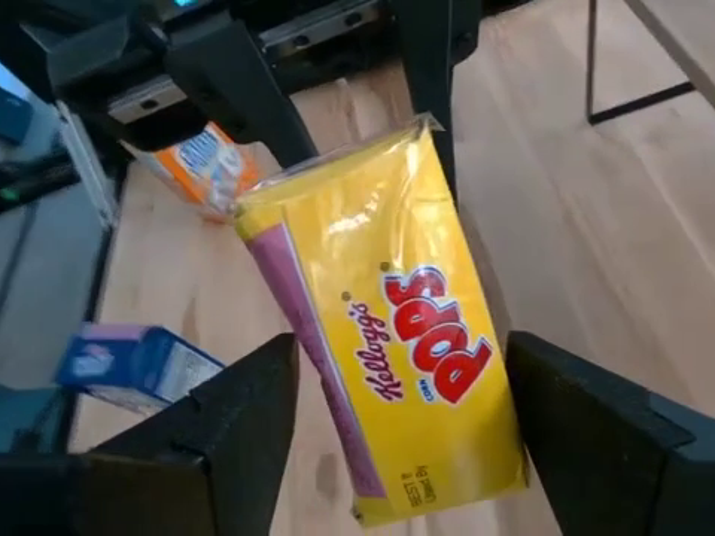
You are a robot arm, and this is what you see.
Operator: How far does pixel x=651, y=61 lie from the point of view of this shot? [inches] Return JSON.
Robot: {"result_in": 16.8}
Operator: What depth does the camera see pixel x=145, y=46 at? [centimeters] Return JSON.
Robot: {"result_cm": 15.6}
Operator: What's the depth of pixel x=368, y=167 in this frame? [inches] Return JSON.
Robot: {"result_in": 3.4}
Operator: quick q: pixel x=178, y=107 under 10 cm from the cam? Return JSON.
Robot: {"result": false}
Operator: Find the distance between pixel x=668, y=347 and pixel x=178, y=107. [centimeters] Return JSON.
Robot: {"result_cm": 31.6}
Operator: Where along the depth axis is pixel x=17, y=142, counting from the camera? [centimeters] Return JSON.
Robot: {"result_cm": 291.3}
